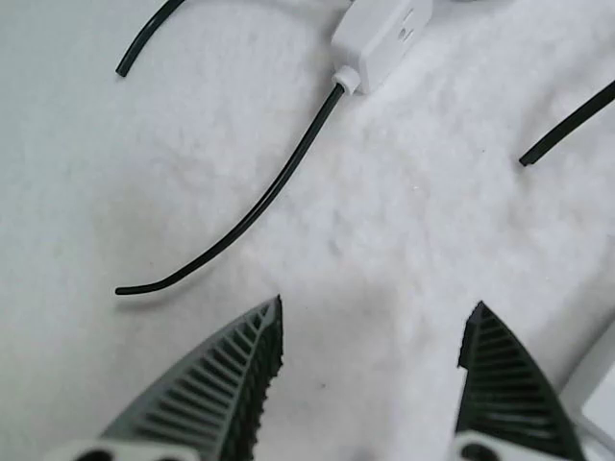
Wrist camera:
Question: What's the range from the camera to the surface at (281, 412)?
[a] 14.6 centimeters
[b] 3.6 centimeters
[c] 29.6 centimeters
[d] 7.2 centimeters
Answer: a

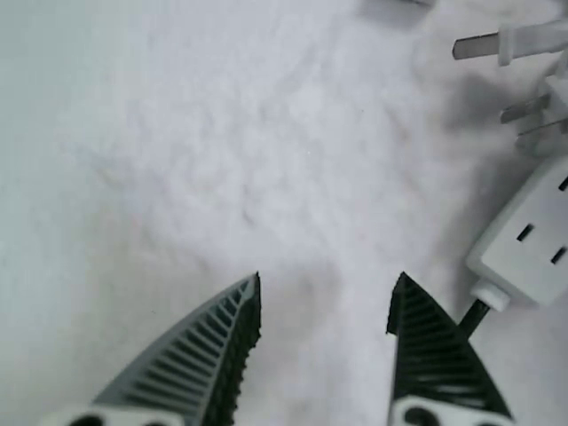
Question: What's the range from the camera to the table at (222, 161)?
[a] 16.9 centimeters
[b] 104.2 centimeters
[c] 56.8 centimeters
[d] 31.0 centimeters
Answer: a

